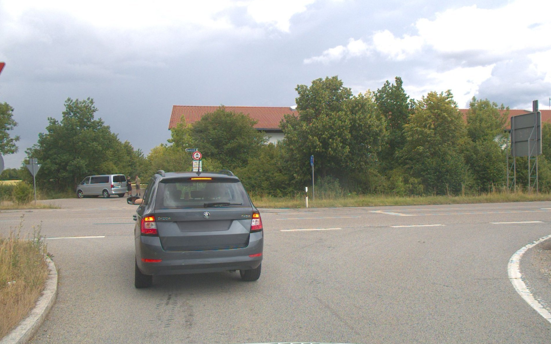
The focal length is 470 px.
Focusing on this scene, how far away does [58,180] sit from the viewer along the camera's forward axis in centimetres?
4644

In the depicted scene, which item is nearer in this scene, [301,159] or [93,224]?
[93,224]

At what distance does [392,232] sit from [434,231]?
1077mm

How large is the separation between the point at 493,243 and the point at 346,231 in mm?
3497

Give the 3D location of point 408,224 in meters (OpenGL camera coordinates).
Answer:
(3.64, -1.37, -12.91)

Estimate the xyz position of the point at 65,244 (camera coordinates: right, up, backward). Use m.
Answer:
(-4.50, -1.48, -10.15)

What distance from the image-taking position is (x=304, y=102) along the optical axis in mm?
33276

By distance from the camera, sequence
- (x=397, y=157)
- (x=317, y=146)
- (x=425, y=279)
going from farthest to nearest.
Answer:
(x=397, y=157) > (x=317, y=146) > (x=425, y=279)

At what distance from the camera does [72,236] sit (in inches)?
451

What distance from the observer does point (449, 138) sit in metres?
34.8

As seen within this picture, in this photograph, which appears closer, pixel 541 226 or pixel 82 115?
pixel 541 226

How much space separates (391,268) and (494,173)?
29.1m

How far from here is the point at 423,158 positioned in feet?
113

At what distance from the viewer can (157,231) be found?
5.47m

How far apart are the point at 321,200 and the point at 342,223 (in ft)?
42.0

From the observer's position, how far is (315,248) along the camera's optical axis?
30.3 ft

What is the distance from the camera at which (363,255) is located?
8.46 meters

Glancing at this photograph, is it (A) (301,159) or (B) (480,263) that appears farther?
(A) (301,159)

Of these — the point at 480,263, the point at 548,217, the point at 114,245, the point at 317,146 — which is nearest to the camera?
the point at 480,263

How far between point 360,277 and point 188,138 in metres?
36.4

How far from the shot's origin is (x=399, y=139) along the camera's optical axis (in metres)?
40.1

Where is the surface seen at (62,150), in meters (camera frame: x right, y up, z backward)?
(-19.85, 1.87, -43.97)

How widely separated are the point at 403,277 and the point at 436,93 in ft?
105
